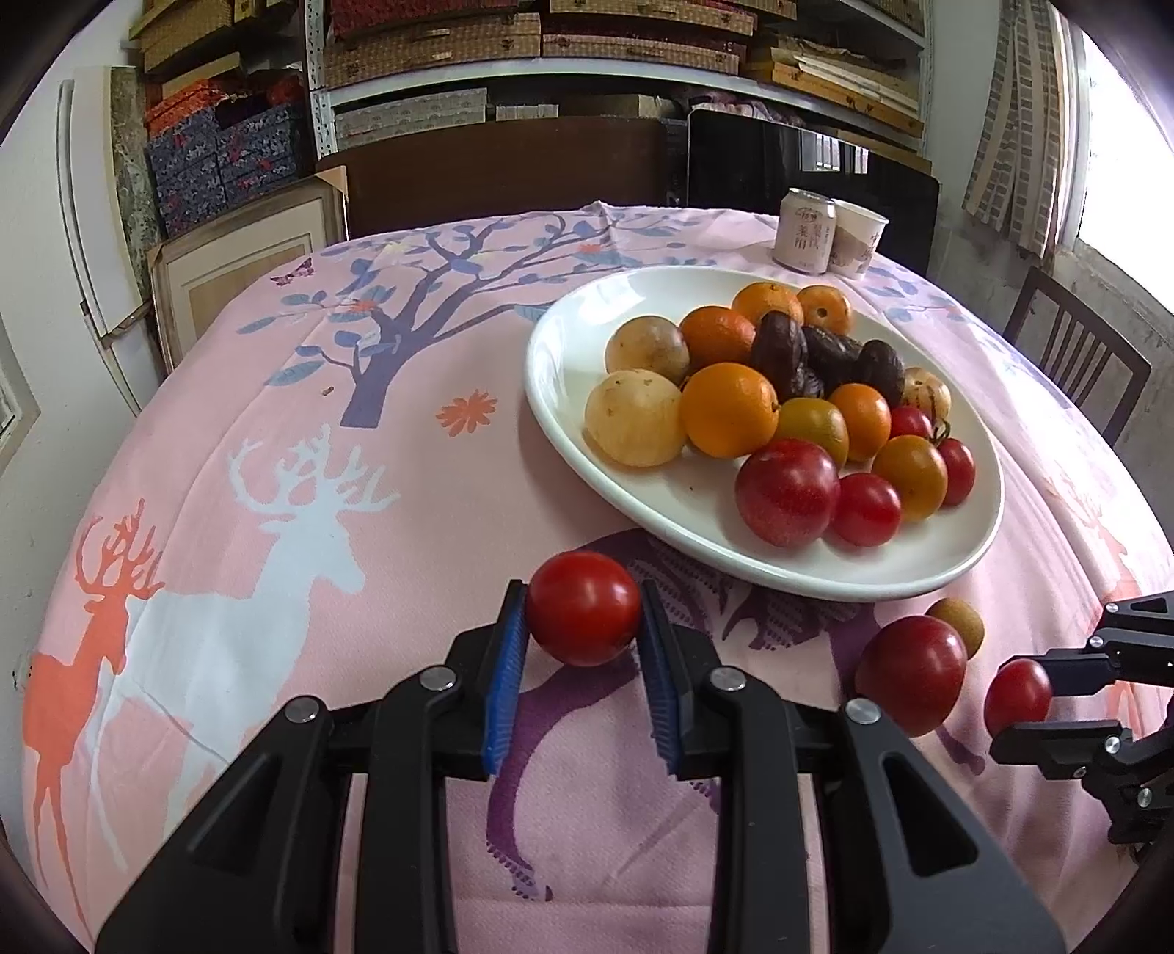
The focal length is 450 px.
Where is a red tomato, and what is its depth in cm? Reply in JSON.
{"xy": [580, 597], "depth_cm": 10.6}
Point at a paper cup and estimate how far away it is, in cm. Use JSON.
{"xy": [858, 227], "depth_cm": 36.9}
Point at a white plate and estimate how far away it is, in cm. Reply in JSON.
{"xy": [682, 501], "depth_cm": 17.5}
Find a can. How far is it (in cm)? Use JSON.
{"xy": [805, 236], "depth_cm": 38.5}
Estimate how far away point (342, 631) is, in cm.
14.0
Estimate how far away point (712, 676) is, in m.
0.08
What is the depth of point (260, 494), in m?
0.18
